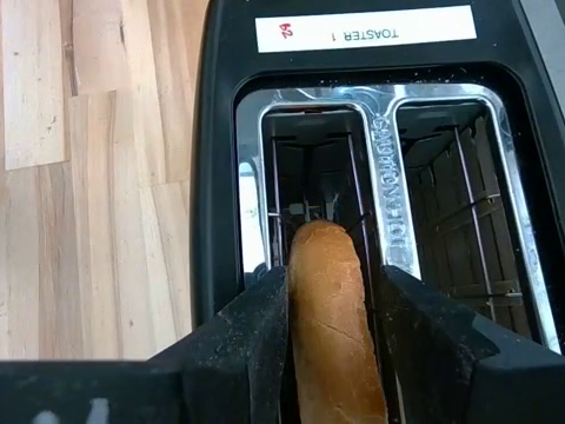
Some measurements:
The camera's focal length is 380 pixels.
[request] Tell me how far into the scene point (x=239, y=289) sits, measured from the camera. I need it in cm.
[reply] 10.8 cm.
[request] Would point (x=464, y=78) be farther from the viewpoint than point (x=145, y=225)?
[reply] No.
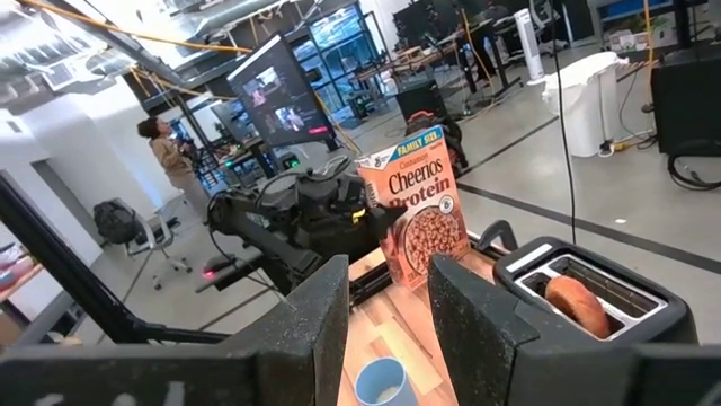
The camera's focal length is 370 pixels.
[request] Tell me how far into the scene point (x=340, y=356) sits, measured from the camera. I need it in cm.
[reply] 9.2 cm.
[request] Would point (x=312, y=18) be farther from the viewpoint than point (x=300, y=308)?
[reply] Yes.
